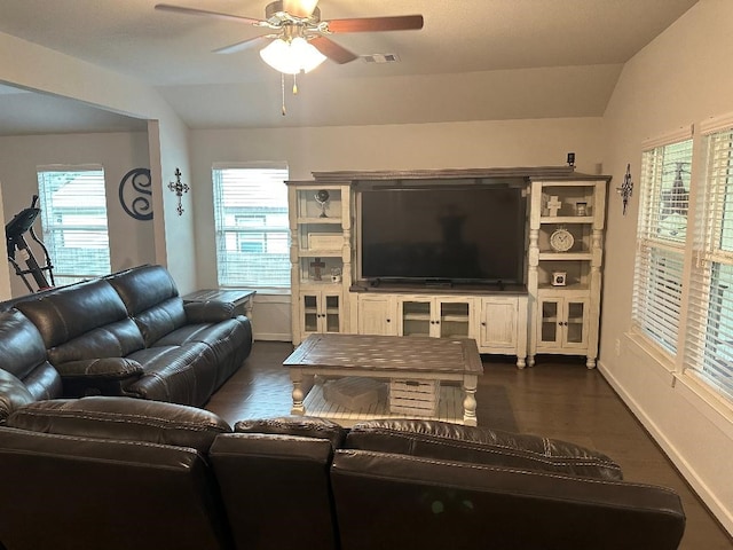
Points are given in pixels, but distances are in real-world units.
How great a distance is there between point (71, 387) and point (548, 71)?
4.29 metres

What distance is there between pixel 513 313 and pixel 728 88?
2.63 meters

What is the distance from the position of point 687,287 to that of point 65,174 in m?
6.35

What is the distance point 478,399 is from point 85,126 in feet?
16.7

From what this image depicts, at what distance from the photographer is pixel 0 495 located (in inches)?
61.3

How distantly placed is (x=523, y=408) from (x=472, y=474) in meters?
2.85

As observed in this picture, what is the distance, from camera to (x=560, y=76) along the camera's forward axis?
4410 millimetres

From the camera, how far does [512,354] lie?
490cm

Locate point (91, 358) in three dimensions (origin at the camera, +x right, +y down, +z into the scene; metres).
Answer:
(-1.78, 0.54, 3.35)

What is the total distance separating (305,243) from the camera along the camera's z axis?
5.50 metres

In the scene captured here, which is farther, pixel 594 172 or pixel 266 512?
pixel 594 172

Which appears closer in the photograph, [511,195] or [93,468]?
[93,468]

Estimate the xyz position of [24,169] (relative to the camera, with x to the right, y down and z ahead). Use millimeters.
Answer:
(-4078, -1264, 6168)

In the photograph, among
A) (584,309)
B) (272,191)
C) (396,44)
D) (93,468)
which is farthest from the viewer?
(272,191)

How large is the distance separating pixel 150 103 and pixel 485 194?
130 inches

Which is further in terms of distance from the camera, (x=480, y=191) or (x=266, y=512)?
(x=480, y=191)

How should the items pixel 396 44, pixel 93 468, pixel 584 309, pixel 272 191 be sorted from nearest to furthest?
pixel 93 468 < pixel 396 44 < pixel 584 309 < pixel 272 191

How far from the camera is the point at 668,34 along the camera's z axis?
334 cm

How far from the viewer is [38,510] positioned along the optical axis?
1.56 m

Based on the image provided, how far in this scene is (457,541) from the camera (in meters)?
1.30

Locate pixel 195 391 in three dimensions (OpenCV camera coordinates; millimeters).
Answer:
(-1224, 831, 3695)

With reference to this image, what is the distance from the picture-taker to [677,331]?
10.4ft

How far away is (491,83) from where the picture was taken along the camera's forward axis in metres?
4.57
